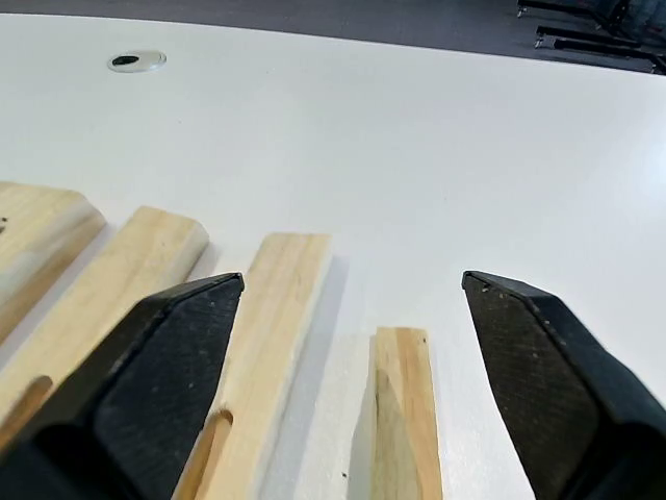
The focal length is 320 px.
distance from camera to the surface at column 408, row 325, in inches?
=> About 6.9 in.
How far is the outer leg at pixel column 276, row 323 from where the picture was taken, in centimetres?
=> About 14.9 cm.
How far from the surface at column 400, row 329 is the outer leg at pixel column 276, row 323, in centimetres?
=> About 6.0 cm.
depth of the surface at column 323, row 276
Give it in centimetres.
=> About 17.7 cm.
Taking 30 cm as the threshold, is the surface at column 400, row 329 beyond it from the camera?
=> No.
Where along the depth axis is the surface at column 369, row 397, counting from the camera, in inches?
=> About 6.0 in.
